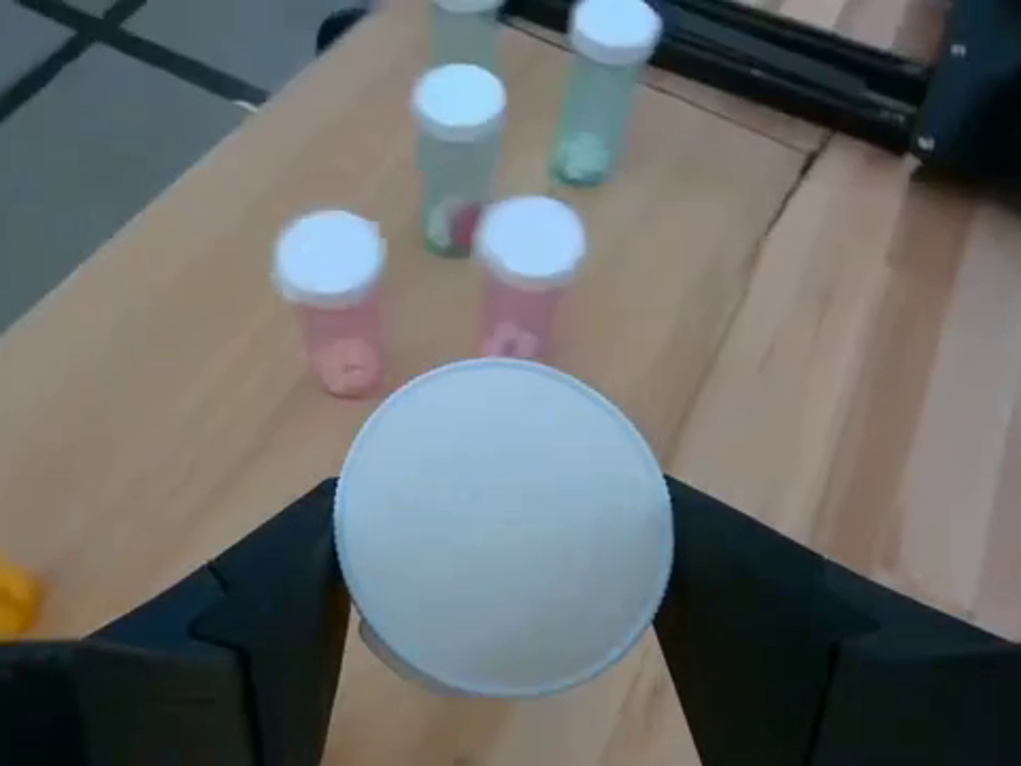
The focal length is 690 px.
is the pink bottle at (330, 245) down or up from the white-capped bottle at (605, 88) in the frame
A) down
B) up
A
Assuming the pink bottle at (330, 245) stays put, should the white cap at (458, 92) be carried down or up in the picture to reach it?
A) down
B) up
A
Which is it in the photo: is the white-capped bottle at (605, 88) to the left or to the right of the pink bottle at (330, 245)?
A) right
B) left
A
Is the pink bottle at (330, 245) more than 0.04 meters wide?
A) No
B) Yes
A
Assess: is the white cap at (458, 92) narrow enough for a finger spread of 0.01 meters?
A) No
B) Yes
A
